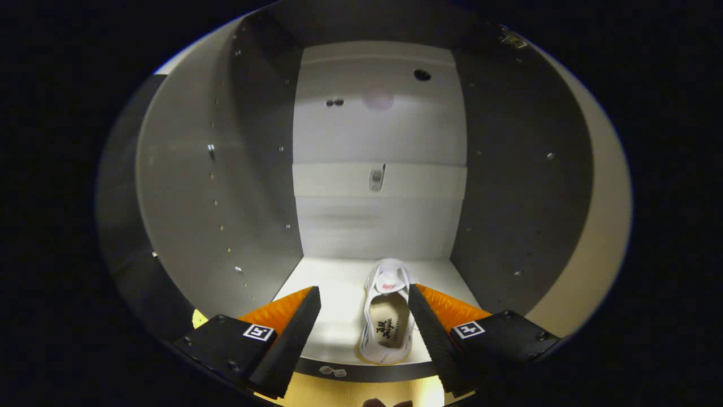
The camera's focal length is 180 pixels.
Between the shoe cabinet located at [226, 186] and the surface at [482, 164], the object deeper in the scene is the surface at [482, 164].
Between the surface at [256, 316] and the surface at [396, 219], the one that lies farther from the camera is the surface at [396, 219].
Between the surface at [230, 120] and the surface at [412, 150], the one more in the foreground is the surface at [230, 120].
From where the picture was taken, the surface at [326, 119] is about 328 millimetres away.
